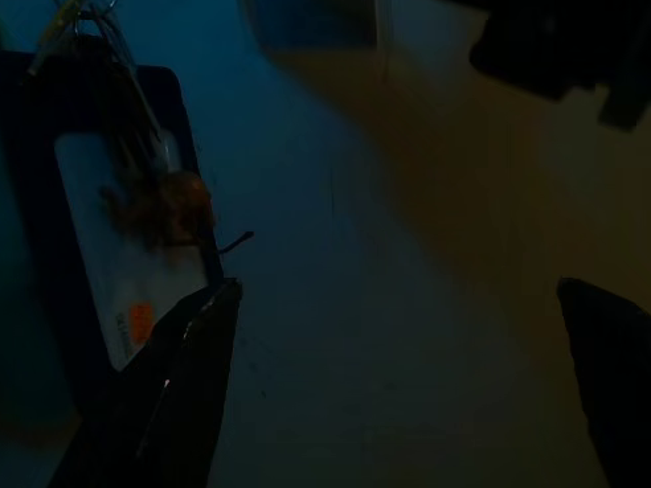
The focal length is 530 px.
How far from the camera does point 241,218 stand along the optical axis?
215 mm

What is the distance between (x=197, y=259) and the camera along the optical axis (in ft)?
0.59

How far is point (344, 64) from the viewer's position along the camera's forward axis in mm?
226

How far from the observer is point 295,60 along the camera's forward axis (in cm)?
21.6

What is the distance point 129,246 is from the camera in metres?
0.16

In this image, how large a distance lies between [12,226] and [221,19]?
0.337ft

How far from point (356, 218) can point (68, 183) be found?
12.7 cm

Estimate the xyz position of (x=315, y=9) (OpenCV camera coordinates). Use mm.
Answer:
(-4, -96, 214)

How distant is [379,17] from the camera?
0.745 feet

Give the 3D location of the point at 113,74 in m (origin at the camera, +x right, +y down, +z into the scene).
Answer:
(-0.061, -0.049, 0.154)

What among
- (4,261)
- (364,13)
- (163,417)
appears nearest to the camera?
(163,417)

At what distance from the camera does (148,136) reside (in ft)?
0.52

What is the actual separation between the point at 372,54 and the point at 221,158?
0.08 metres

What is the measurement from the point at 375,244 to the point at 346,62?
0.08m

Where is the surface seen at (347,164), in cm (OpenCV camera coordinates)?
(1.0, -3.6, 23.6)

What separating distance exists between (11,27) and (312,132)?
0.11m

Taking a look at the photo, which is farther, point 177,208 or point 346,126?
point 346,126

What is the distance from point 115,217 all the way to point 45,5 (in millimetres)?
65

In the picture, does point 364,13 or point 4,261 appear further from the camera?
point 364,13

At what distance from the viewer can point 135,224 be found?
0.16m

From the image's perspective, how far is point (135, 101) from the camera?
0.514 ft

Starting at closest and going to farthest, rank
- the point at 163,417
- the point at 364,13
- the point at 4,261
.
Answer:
the point at 163,417, the point at 4,261, the point at 364,13
